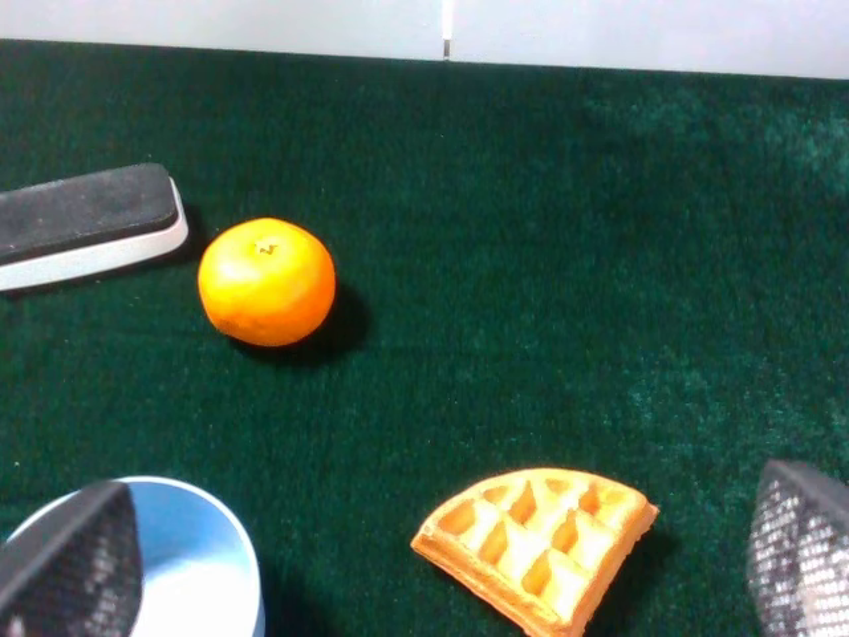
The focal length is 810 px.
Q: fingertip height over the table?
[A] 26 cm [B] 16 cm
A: [A]
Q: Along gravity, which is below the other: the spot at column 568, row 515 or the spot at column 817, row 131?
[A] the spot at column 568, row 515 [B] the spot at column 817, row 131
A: [B]
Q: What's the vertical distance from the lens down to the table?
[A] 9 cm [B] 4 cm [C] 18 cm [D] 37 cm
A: [D]
